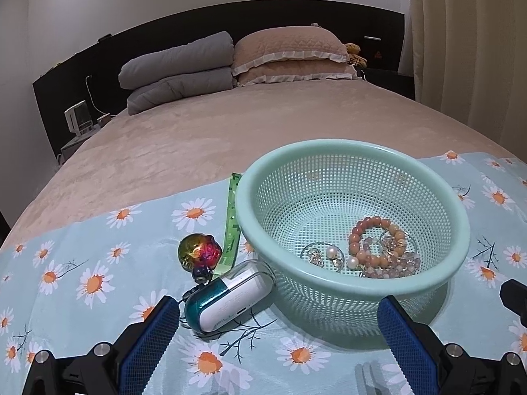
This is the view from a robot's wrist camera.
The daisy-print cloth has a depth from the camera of 15 cm.
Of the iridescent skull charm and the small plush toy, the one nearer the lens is the iridescent skull charm.
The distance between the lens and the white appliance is 109 cm.
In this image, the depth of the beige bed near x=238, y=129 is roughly 54 cm.
